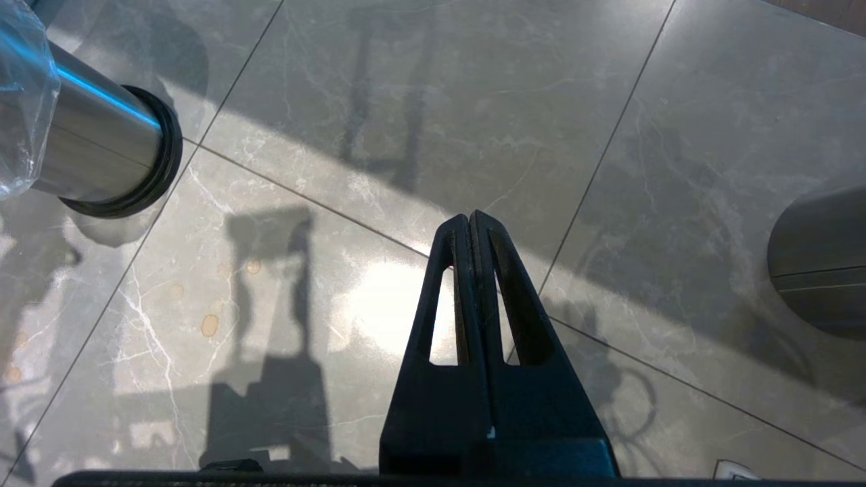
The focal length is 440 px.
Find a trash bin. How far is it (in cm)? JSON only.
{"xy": [816, 256], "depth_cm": 54.3}
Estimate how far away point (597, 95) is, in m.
0.66
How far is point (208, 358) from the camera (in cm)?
64.8
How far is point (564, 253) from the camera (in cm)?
62.8
